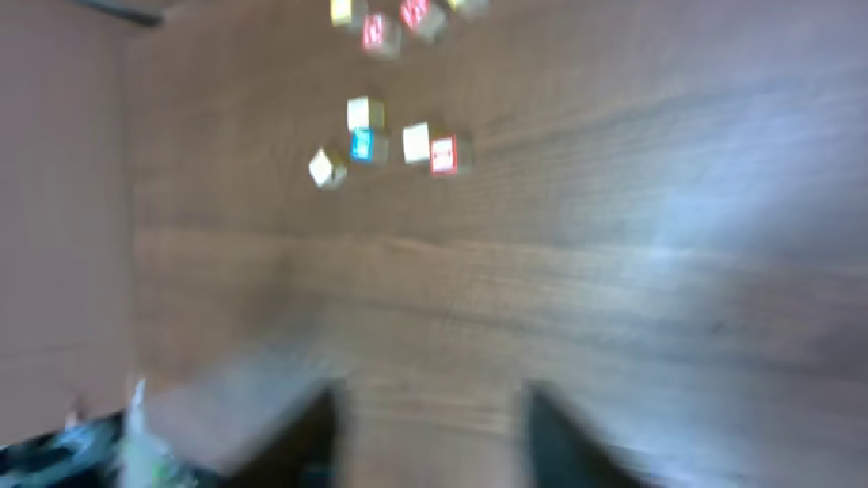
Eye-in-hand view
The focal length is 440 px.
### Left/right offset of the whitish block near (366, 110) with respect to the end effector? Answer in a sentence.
The off-center distance of the whitish block near (366, 110) from the gripper centerline is 7.0 centimetres left.

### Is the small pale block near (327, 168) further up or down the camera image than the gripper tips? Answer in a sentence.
In the camera image, the small pale block near (327, 168) appears further up.

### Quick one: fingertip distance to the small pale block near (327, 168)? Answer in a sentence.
The small pale block near (327, 168) lies roughly 44.7 centimetres from the fingertips.

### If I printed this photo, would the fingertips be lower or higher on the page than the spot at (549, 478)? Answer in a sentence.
The fingertips are higher in the photo.

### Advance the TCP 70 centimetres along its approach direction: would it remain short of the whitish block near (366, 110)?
No

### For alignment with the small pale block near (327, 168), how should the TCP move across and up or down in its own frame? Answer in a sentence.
To center the small pale block near (327, 168) on the tool axis, the gripper moves 12.2 centimetres left and 6.3 centimetres down.

